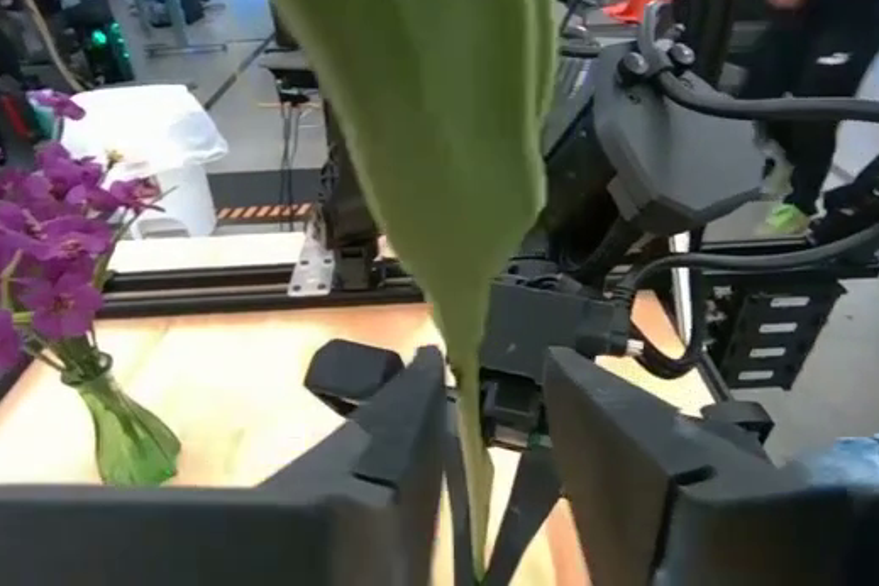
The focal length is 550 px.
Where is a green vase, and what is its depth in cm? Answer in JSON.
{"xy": [138, 444], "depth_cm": 46.3}
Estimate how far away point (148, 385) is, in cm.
57.9
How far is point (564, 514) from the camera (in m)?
0.45
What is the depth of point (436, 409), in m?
0.08
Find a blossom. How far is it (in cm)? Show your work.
Location: (65, 298)
Edges: (58, 279), (69, 336)
Span in pixels = √((69 − 58)² + (336 − 279)²) = 58 px
True span ≈ 3.1 cm
Distance = focal length × true span / span in pixels = 550 × 3.1 / 58 = 29.4 cm
